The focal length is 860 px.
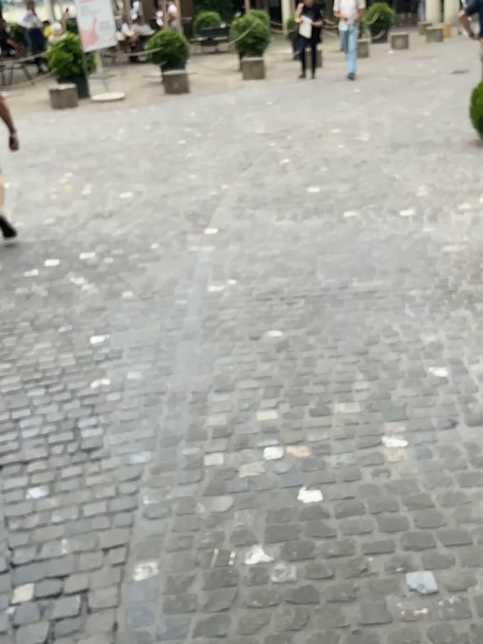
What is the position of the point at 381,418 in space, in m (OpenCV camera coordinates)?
(0.57, 0.39, 3.46)

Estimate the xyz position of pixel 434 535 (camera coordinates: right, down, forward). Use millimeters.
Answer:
(599, 664, 2669)

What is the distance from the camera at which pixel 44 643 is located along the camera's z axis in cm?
240

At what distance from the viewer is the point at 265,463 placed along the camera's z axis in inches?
127

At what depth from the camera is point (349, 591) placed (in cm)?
246

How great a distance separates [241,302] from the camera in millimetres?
4979

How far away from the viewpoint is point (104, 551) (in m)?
2.79

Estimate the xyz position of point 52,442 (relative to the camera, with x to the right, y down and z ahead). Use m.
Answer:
(-0.77, 0.49, 3.57)

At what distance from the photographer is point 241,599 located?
8.16ft

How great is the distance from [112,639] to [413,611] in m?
0.82

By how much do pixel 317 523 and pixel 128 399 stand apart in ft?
4.45

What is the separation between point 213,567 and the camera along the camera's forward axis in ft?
8.70

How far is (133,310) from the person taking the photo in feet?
16.5

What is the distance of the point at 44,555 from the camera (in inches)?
111
